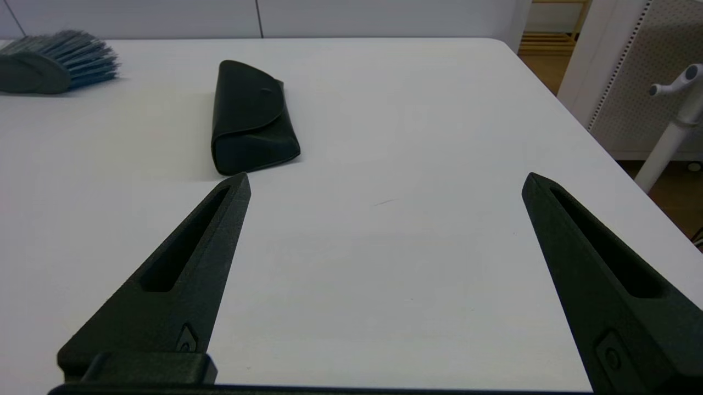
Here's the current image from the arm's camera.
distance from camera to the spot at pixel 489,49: 58.7 centimetres.
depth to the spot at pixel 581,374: 23.6 centimetres.
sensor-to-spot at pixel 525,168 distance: 37.7 centimetres.
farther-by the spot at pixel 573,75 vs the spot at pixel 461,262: 90.3 centimetres.
